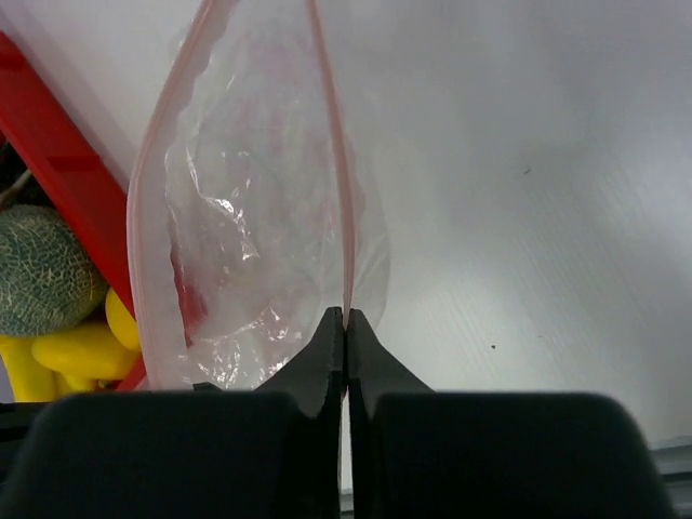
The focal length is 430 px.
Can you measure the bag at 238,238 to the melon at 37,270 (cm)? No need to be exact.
17
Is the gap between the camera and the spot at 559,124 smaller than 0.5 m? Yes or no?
yes
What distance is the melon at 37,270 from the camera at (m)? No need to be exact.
0.34
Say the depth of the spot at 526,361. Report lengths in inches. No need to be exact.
11
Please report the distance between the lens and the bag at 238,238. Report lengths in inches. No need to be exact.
14
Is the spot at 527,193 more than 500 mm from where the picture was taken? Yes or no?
no
